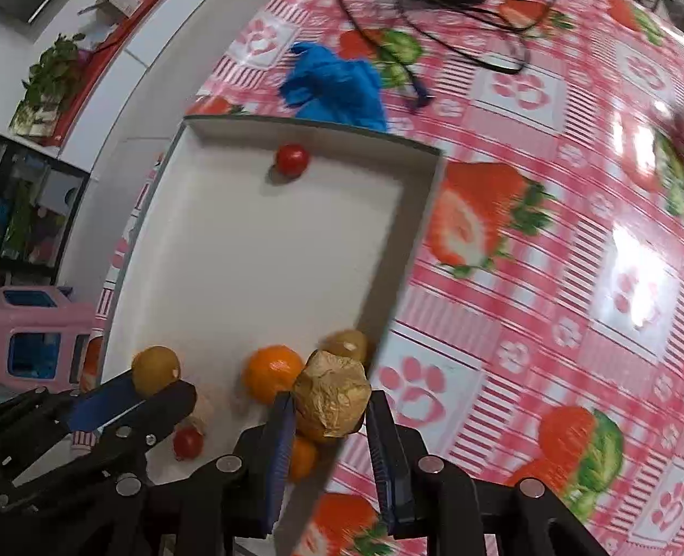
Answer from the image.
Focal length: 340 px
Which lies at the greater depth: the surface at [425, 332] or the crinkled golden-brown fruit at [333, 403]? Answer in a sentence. The surface at [425, 332] is further away.
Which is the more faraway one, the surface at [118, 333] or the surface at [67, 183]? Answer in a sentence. That would be the surface at [67, 183].
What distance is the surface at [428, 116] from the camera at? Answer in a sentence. It's 22.5 centimeters away.
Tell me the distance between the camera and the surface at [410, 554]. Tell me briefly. 16.9 centimeters.
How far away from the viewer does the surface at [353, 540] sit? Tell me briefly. 18.2 centimeters, roughly.
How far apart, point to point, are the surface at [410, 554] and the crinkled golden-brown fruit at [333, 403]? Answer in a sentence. They're about 16.5 centimeters apart.
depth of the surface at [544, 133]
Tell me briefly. Close to 19.9 centimeters.
